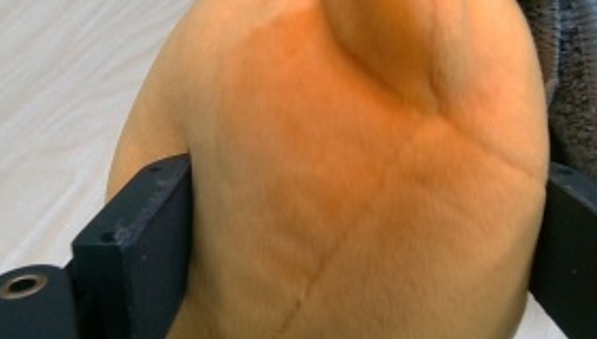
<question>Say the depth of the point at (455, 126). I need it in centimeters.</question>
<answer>about 7.2 centimeters</answer>
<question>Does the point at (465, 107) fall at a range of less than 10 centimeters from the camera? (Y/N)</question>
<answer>Y</answer>
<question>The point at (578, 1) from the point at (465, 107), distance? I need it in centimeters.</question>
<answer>about 7.2 centimeters</answer>
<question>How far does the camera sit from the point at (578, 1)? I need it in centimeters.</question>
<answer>about 11.5 centimeters</answer>
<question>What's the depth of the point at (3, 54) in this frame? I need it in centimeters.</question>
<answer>about 25.4 centimeters</answer>
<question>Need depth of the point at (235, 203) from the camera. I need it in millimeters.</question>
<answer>about 79 millimeters</answer>
